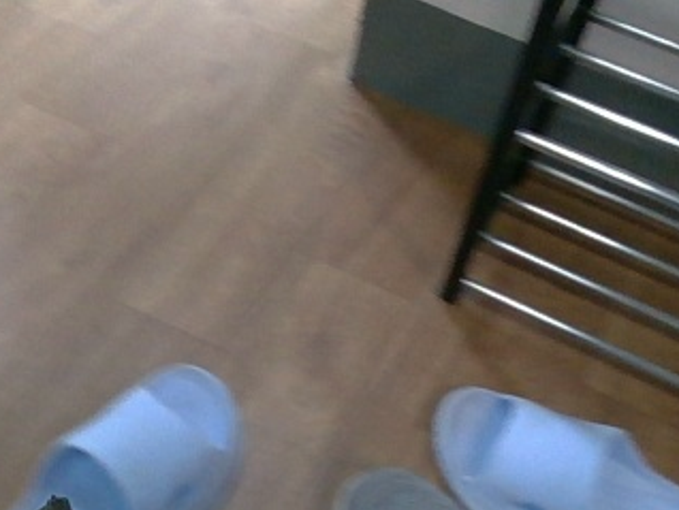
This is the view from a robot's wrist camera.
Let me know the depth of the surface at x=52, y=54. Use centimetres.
90.4cm or so.
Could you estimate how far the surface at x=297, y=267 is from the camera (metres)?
Looks like 0.730m.
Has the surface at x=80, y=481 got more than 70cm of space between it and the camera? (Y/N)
N
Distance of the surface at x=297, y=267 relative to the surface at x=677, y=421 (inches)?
Roughly 13.1in.
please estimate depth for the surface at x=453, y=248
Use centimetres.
It's 76.9cm away.
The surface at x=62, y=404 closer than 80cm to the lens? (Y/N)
Y
